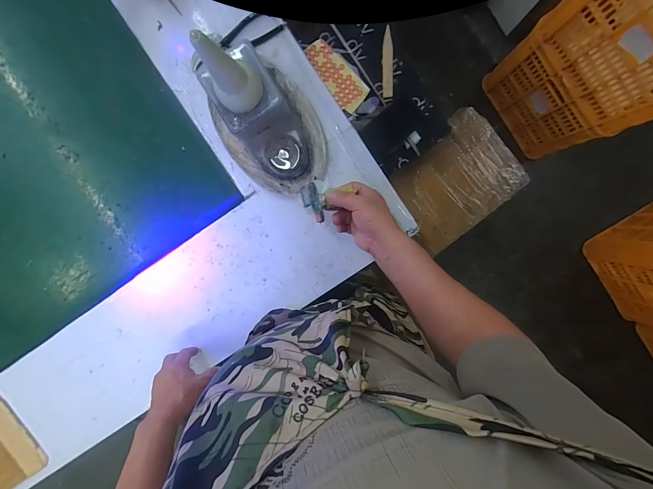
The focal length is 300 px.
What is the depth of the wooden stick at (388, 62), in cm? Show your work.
Edge pixels: (387, 24), (387, 100)
Physical size: about 16.9 cm
Size in the image = 100 - 24 = 76 px
Depth = focal length * physical size / size in the image = 300 * 16.9 / 76 = 66.7 cm
